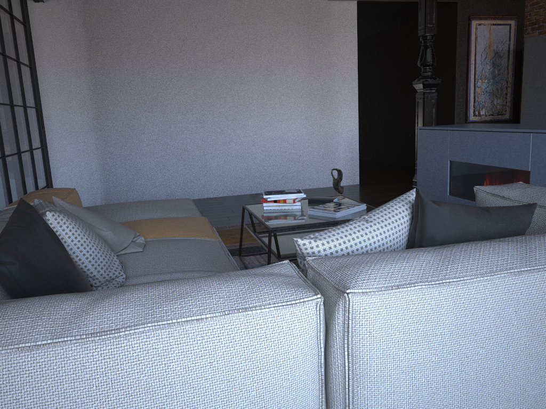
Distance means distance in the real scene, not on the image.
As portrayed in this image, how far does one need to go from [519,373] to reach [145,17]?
558 centimetres

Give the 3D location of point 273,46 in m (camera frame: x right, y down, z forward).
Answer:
(0.01, -2.05, 6.00)

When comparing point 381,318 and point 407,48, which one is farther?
point 407,48

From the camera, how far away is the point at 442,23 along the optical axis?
689cm

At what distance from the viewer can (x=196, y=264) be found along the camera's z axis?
204 cm

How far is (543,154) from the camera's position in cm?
300

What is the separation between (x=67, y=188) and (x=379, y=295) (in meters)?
2.44

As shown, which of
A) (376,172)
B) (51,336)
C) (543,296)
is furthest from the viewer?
(376,172)

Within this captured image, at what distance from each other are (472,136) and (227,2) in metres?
3.57

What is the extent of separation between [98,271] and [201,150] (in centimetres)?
435

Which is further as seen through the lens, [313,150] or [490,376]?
[313,150]

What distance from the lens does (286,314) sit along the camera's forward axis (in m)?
0.97

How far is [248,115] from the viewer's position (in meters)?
6.07

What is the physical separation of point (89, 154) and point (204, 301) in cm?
520

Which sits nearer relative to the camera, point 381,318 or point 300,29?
point 381,318

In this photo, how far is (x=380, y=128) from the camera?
905cm

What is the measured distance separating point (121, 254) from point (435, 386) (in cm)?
155

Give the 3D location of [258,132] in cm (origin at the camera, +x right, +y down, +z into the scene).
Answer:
(-19, -98, 614)

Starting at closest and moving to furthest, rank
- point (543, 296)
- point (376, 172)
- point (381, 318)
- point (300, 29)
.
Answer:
point (381, 318), point (543, 296), point (300, 29), point (376, 172)

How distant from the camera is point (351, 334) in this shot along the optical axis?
101cm

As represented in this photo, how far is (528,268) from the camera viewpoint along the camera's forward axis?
1.12 metres

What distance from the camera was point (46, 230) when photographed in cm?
160

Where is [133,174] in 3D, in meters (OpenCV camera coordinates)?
(-1.72, -0.40, 5.84)
